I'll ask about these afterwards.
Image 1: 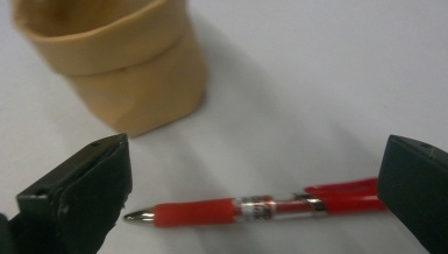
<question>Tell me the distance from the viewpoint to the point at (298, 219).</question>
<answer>I'd estimate 4.9 inches.</answer>
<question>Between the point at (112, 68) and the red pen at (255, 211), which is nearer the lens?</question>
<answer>The point at (112, 68), I think.</answer>
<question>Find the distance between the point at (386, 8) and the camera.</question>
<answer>Depth: 7.5 inches.</answer>
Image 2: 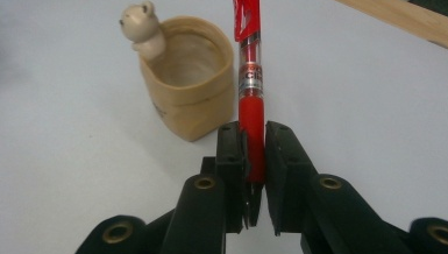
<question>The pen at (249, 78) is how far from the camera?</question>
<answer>The camera is 4.2 inches from the pen at (249, 78).</answer>
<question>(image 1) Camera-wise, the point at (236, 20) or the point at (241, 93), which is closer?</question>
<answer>The point at (241, 93) is in front.</answer>
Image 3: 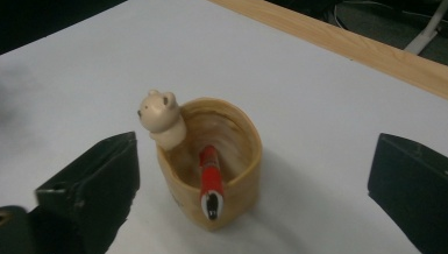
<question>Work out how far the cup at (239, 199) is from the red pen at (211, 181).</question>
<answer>approx 2.2 inches</answer>
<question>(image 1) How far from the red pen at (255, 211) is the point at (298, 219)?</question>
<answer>Roughly 0.9 inches in a straight line.</answer>
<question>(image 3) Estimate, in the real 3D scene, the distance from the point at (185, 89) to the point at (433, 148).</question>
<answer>~10.8 inches</answer>
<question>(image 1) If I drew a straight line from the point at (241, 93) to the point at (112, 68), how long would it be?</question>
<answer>Roughly 3.4 inches in a straight line.</answer>
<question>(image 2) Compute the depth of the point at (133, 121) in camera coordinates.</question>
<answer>Around 9.8 inches.</answer>
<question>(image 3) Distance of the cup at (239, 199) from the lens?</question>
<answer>Maybe 6.9 inches.</answer>
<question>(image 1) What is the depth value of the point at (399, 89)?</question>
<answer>It's roughly 6.2 inches from the lens.</answer>
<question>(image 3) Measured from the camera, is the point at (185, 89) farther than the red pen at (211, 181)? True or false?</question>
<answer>True.</answer>
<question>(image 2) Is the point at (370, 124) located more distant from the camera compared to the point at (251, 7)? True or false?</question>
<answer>True.</answer>
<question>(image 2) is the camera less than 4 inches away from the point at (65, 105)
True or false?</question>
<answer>False.</answer>
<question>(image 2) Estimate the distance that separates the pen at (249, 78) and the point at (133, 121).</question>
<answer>roughly 6.8 inches</answer>
